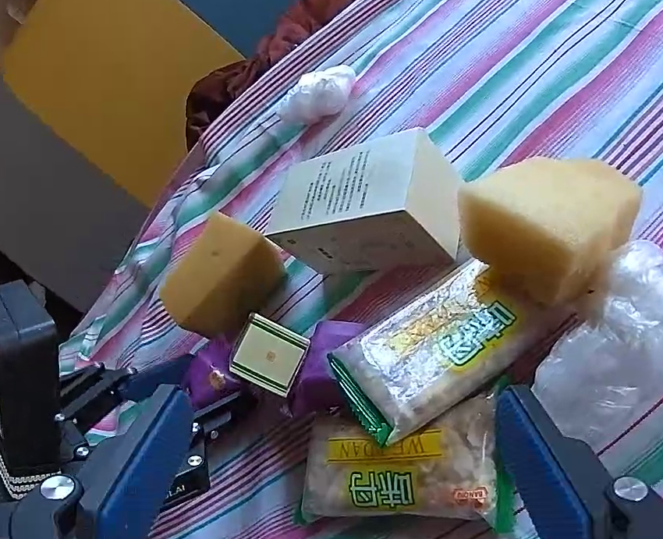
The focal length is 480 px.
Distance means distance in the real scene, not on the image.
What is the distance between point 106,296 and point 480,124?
1.772ft

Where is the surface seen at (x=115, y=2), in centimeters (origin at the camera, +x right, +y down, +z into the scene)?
(-42.0, -50.8, 75.1)

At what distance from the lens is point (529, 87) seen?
25.5cm

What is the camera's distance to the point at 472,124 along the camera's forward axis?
276 millimetres

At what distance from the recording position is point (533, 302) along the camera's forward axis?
0.17 metres

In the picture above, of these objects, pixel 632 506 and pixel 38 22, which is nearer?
pixel 632 506

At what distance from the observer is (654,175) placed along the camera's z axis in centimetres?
18.1

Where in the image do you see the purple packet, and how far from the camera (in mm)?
(205, 376), 288 mm

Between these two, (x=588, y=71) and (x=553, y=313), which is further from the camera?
(x=588, y=71)

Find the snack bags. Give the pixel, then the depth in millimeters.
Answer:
(400, 477), 176 millimeters

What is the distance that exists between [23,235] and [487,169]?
1.11m

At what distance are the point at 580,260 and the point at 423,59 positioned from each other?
9.83 inches

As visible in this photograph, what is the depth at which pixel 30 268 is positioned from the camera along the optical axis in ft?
3.40

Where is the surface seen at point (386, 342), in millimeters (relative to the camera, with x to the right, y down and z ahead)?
(22, 30, 193)

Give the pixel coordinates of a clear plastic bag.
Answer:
[618, 337]

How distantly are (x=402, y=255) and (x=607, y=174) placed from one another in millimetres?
118

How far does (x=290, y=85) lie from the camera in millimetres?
428

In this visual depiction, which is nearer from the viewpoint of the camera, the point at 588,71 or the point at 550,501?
the point at 550,501

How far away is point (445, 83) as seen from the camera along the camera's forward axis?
307mm

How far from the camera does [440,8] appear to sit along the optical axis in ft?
1.16
